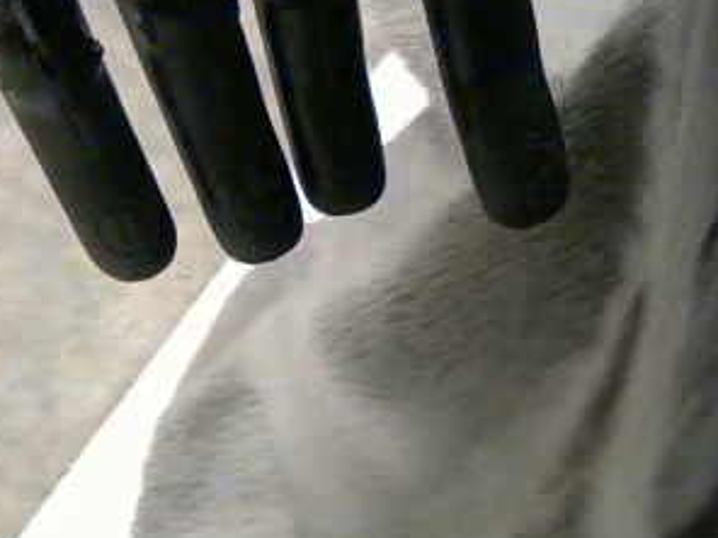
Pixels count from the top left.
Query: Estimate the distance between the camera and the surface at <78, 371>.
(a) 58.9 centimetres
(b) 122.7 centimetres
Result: (a)
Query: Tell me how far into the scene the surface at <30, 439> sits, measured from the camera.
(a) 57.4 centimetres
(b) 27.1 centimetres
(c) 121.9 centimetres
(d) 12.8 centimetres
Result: (a)
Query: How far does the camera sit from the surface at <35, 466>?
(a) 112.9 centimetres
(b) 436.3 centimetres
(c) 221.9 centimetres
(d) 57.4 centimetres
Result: (d)
